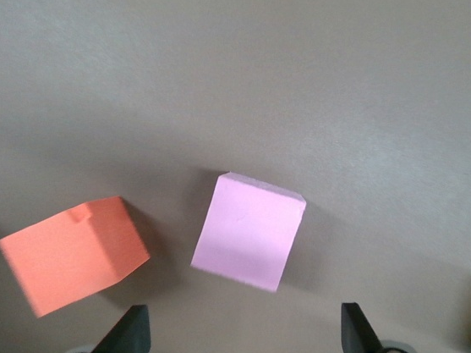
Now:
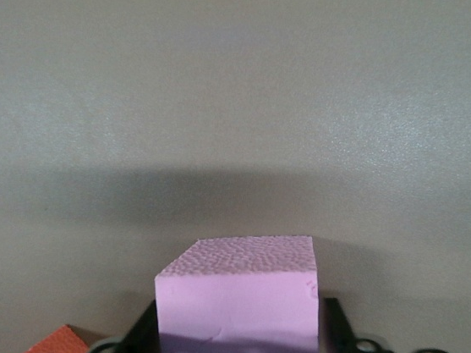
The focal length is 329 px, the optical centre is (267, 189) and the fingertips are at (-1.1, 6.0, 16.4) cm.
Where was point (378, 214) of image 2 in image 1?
[343, 196]
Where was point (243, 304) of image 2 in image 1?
[261, 206]
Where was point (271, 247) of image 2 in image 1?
[278, 189]
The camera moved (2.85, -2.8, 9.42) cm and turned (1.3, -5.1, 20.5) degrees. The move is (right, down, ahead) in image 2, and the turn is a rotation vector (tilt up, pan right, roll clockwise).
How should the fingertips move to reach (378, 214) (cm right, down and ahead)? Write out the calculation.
Match in image 1: (343, 196)
Lens distortion: small
Corrected for the turn = (343, 196) rotated by (-1.3, 5.1, -20.5) degrees = (373, 171)
Disparity in y = 171 − 214 = -43 px
Pixels from centre = 171 − 189 = -18 px
Depth = (focal length × move down − pixels from centre × move ahead) / disparity = (329 × (-2.8) − (-18) × 9.42) / (-43) = (-921.2 − (-169.56)) / (-43) = -751.64 / (-43) = 17.5 cm
Right of the camera = (x − centre x) × depth / focal length = (378 − 267) × 17.5 / 329 = 5.9 cm
Down from the camera = (y − centre y) × depth / focal length = (214 − 189) × 17.5 / 329 = 1.3 cm
From the fingertips = (right, down, depth) − fingertips = (5.9, 1.3, 17.5) − (-1.1, 6.0, 16.4) = (7.0, -4.7, 1.1) cm
If I closed now, would that point be between the fingertips? no
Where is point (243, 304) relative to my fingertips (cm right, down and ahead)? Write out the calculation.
Match in image 1: (261, 206)
Lens distortion: small
Corrected for the turn = (261, 206) rotated by (-1.3, 5.1, -20.5) degrees = (297, 209)
Disparity in y = 209 − 304 = -95 px
Pixels from centre = 209 − 189 = 20 px
Depth = (focal length × move down − pixels from centre × move ahead) / disparity = (329 × (-2.8) − 20 × 9.42) / (-95) = (-921.2 − 188.4) / (-95) = -1109.6 / (-95) = 11.7 cm
Right of the camera = (x − centre x) × depth / focal length = (243 − 267) × 11.7 / 329 = -0.9 cm
Down from the camera = (y − centre y) × depth / focal length = (304 − 189) × 11.7 / 329 = 4.1 cm
From the fingertips = (right, down, depth) − fingertips = (-0.9, 4.1, 11.7) − (-1.1, 6.0, 16.4) = (0.2, -1.9, -4.7) cm
If I closed now, would that point be between the fingertips? no
